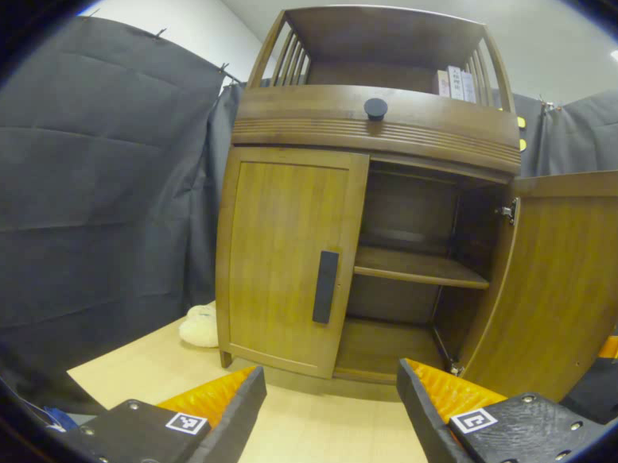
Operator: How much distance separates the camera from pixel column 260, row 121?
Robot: about 48.8 cm
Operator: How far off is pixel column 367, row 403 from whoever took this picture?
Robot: about 50.4 cm
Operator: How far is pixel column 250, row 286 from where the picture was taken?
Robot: about 52.0 cm
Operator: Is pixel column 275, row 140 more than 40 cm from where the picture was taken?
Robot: yes
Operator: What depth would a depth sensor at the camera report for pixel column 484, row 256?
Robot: about 45.7 cm
